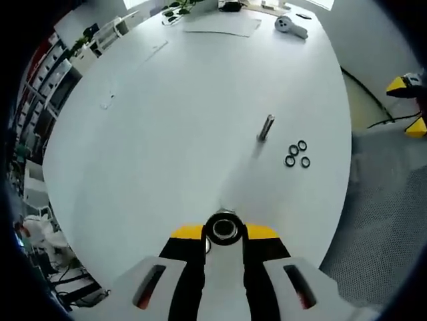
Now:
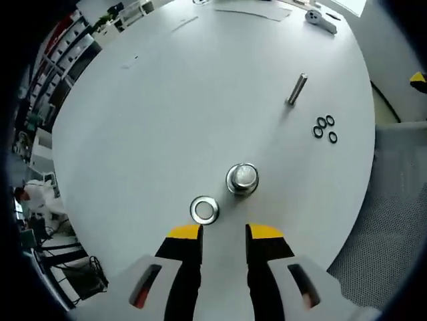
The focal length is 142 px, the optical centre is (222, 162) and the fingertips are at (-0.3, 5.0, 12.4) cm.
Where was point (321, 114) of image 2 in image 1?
[293, 142]
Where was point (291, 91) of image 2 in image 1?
[261, 130]
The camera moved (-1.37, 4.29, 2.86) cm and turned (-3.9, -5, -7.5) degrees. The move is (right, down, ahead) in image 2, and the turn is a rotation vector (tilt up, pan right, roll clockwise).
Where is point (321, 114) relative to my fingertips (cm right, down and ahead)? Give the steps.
In image 1: (293, 142)
Lens distortion: too large to triangulate
Depth ≈ 17.5 cm
Right of the camera ≈ 15.6 cm
Down from the camera ≈ -7.6 cm
Offset = (right, down, depth) - fingertips = (15.6, -7.6, 17.5) - (-0.3, 5.0, 12.4) = (15.9, -12.6, 5.1) cm
Between the fingers? no
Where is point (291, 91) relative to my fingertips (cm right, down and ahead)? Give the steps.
In image 1: (261, 130)
Lens distortion: too large to triangulate
Depth ≈ 18.6 cm
Right of the camera ≈ 10.9 cm
Down from the camera ≈ -11.2 cm
Offset = (right, down, depth) - fingertips = (10.9, -11.2, 18.6) - (-0.3, 5.0, 12.4) = (11.2, -16.2, 6.2) cm
Between the fingers? no
